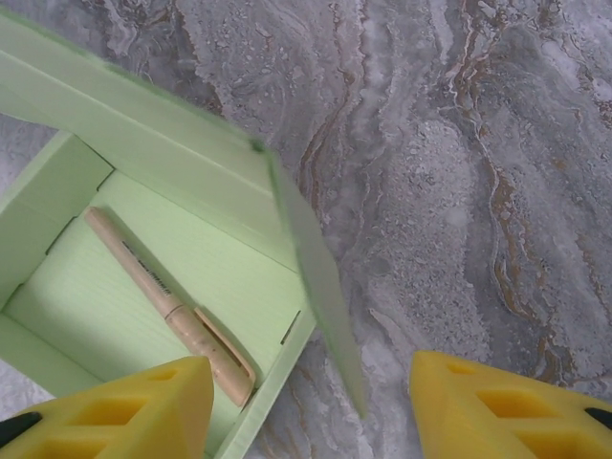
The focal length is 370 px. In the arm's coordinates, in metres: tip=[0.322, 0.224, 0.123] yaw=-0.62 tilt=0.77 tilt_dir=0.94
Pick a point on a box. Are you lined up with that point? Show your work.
Box: at (196, 207)
Spot straight below the gripper: (308, 364)
Error right in the image ≈ -0.062 m
Error up in the image ≈ 0.085 m
Image right, in the arm's axes = (cos(yaw), sin(yaw)) = (cos(-0.62), sin(-0.62)) = (0.814, -0.581)
Image up, in the arm's axes = (-sin(yaw), cos(yaw)) = (0.581, 0.814)
Move = error right × image right + error up × image up = -0.062 × (0.814, -0.581) + 0.085 × (0.581, 0.814) = (-0.001, 0.105) m
Target = tip + move = (0.322, 0.224) + (-0.001, 0.105) = (0.321, 0.329) m
Distance to move = √((-0.001)² + 0.105²) = 0.105 m
Lined up (within 0.02 m)? 0.105 ≥ 0.02, so no
